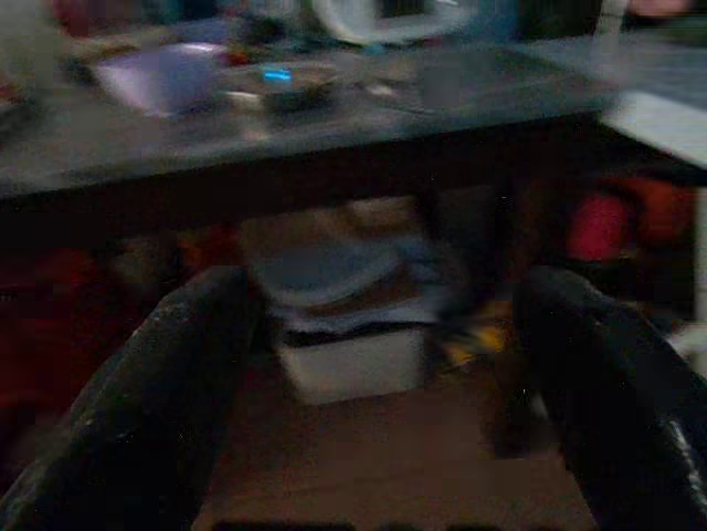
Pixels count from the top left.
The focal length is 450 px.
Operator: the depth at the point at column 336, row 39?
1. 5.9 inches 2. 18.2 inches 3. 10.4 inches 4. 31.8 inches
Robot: 4
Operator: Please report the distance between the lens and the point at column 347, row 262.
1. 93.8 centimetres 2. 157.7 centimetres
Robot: 1
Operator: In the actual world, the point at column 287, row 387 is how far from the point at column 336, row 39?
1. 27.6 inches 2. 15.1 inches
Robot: 1
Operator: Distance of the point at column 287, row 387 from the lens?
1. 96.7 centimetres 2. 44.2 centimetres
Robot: 1
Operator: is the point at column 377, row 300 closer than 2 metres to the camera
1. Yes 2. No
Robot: 1
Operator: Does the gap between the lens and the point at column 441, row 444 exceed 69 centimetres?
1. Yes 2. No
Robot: 1
